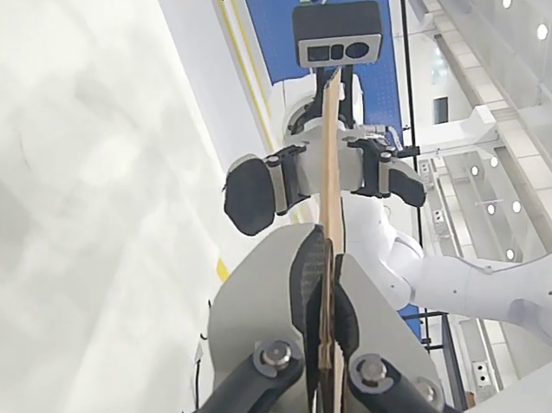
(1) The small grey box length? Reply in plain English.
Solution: around 6.2 centimeters
